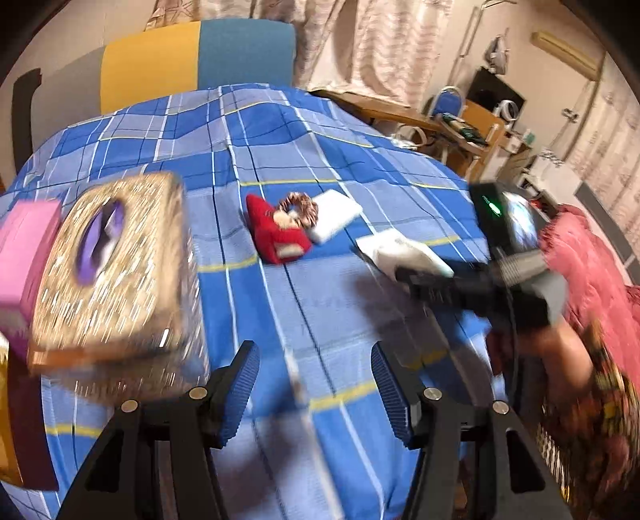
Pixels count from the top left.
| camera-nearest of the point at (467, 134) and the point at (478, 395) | the point at (478, 395) |
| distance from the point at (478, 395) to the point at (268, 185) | 15.6 inches |
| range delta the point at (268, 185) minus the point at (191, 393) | 10.8 inches |
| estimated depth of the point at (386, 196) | 15.5 inches |
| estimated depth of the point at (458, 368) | 8.6 inches |
